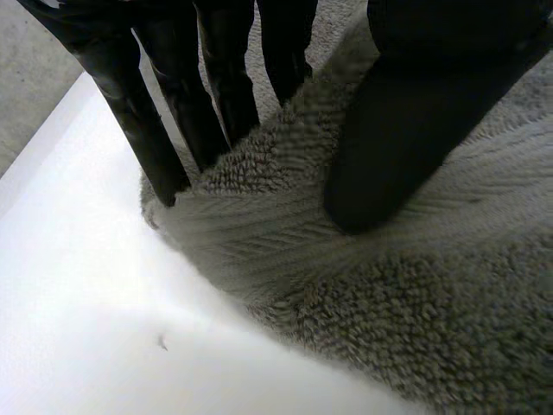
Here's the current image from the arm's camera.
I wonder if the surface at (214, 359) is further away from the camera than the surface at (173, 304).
no

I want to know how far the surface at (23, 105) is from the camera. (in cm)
53.7

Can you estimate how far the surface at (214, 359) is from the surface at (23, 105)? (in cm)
55.7

